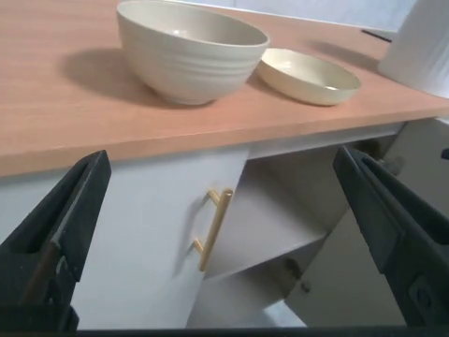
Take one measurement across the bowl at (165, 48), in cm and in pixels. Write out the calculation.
Physical size ≈ 12.3 cm
Endpoints: (120, 35), (251, 73)
Size in the image = √((251 − 120)² + (73 − 35)²) = 136 px
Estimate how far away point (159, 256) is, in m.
0.390
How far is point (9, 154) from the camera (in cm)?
19.8
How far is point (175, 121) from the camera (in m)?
0.275
